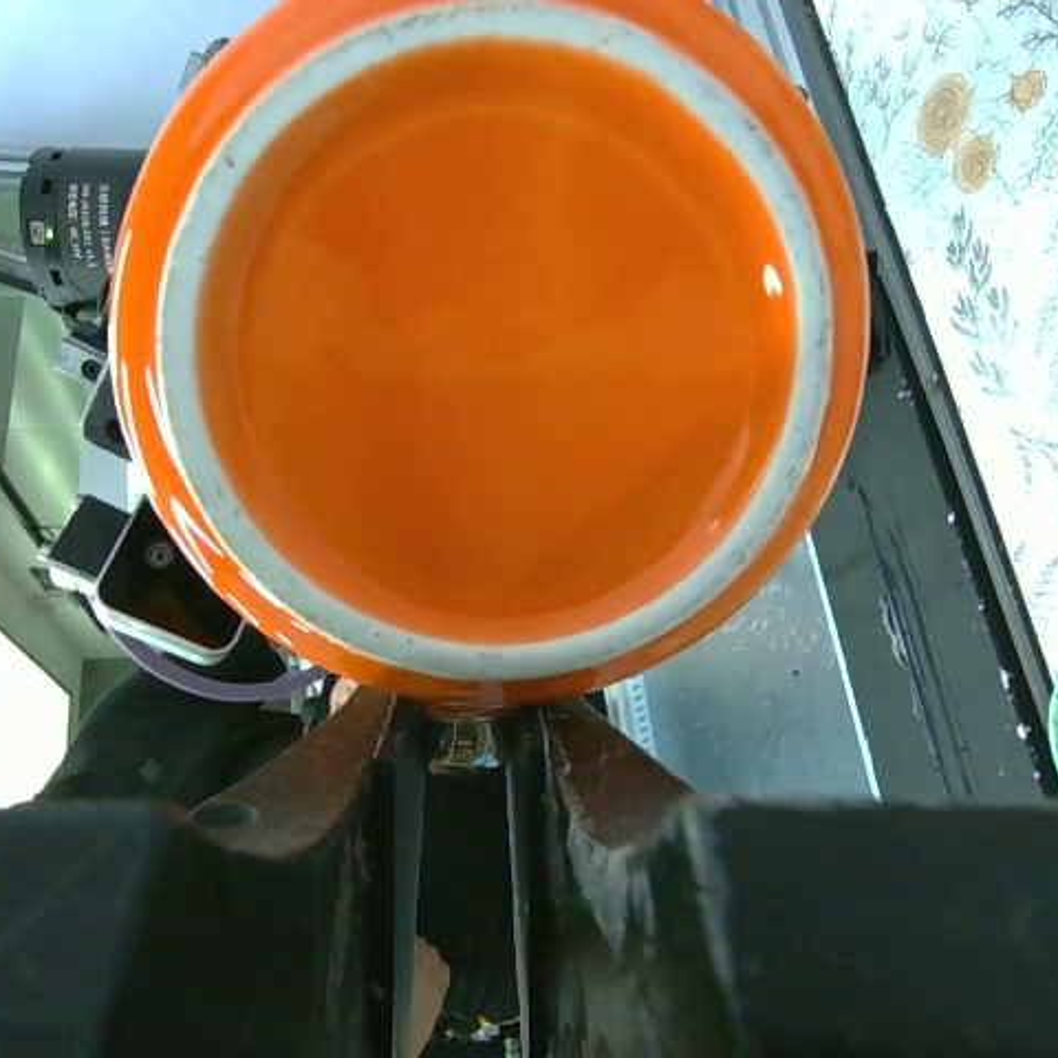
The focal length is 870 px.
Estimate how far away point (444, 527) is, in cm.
9.7
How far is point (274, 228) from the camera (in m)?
0.092
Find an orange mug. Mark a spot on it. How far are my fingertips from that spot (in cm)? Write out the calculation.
Where the fingertips would meet: pixel (465, 650), depth ~ 14.9 cm
Orange mug: pixel (490, 325), depth ~ 9.6 cm
Ahead = object depth - fingertip depth = 9.6 - 14.9 = -5.3 cm
Right of the fingertips ~ 0.3 cm
Down from the fingertips ~ -4.3 cm
Distance = sqrt(ahead**2 + right**2 + down**2) = sqrt((-5.3)**2 + 0.3**2 + (-4.3)**2) = 6.8 cm
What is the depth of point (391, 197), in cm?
9.3
